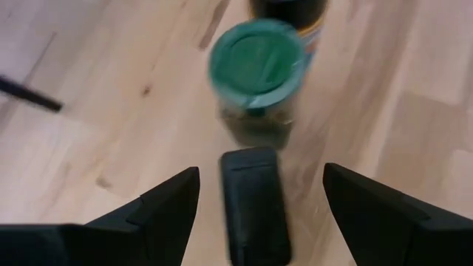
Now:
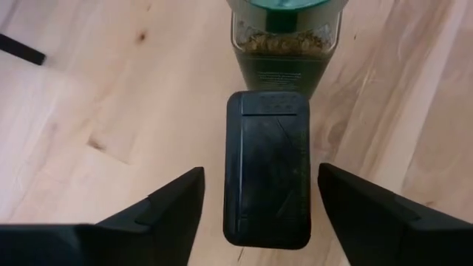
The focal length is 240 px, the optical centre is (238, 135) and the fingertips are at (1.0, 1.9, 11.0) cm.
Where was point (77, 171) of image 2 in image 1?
[86, 207]
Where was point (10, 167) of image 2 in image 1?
[26, 201]
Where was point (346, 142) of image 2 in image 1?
[317, 180]
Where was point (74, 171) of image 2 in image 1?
[83, 207]
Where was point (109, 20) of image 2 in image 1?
[119, 75]
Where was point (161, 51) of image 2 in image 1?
[162, 104]
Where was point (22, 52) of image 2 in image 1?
[44, 102]
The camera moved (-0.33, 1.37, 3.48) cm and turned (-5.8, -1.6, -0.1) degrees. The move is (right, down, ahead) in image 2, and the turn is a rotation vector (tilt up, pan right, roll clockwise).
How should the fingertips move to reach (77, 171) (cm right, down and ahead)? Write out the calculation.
Match in image 1: (86, 207)
Lens distortion: small
Without the rotation = (86, 207) rotated by (5.8, 1.6, 0.1) degrees = (99, 180)
Parallax in x = 99 − 77 = 22 px
Pixels from centre = 99 − 238 = -139 px
Depth = (focal length × move right − pixels from centre × move ahead) / parallax = (240 × (-0.33) − (-139) × 3.48) / 22 = (-79.2 − (-483.72)) / 22 = 404.52 / 22 = 18.4 cm
Right of the camera ≈ -12.5 cm
Down from the camera ≈ 2.8 cm
Offset = (right, down, depth) − fingertips = (-12.5, 2.8, 18.4) − (1.0, 1.9, 11.0) = (-13.5, 0.9, 7.4) cm
Between the fingers? no
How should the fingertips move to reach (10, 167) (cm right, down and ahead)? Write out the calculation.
Match in image 1: (26, 201)
Lens distortion: small
Without the rotation = (26, 201) rotated by (5.8, 1.6, 0.1) degrees = (42, 174)
Parallax in x = 42 − 10 = 32 px
Pixels from centre = 42 − 238 = -196 px
Depth = (focal length × move right − pixels from centre × move ahead) / parallax = (240 × (-0.33) − (-196) × 3.48) / 32 = (-79.2 − (-682.08)) / 32 = 602.88 / 32 = 18.8 cm
Right of the camera ≈ -18.1 cm
Down from the camera ≈ 2.5 cm
Offset = (right, down, depth) − fingertips = (-18.1, 2.5, 18.8) − (1.0, 1.9, 11.0) = (-19.1, 0.6, 7.8) cm
Between the fingers? no
